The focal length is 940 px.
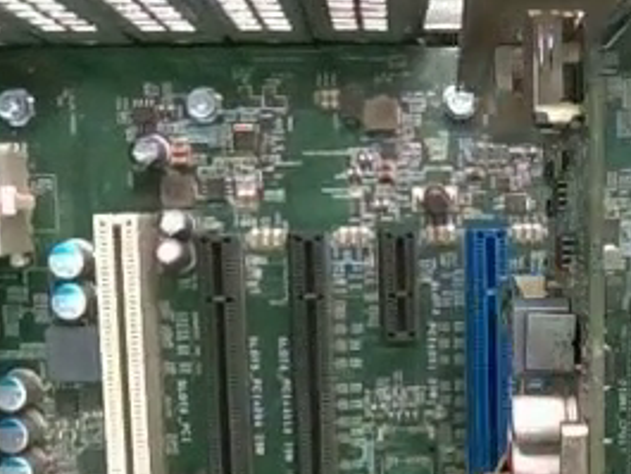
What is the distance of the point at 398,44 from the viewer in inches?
8.71

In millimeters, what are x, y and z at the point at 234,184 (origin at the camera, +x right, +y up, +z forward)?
(-18, 12, 224)

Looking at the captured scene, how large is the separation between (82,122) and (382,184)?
0.227ft

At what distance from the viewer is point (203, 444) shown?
22.3 cm

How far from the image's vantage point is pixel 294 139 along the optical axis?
0.733 ft

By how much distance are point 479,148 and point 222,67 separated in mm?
62

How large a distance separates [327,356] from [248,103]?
6.1 cm

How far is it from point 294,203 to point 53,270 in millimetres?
55

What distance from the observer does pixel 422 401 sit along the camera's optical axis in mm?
221

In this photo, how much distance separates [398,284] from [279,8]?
0.06 meters

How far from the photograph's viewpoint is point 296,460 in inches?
8.74

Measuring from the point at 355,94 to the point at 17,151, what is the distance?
7.6 cm

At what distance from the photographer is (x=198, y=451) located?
0.733ft

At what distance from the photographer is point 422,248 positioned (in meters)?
0.22

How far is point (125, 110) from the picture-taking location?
8.90 inches

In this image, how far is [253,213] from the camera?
0.22 meters

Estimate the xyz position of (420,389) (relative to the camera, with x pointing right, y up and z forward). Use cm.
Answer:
(2.5, -3.6, 22.1)

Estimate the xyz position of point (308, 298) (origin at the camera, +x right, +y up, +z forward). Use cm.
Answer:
(-0.1, -1.4, 21.5)
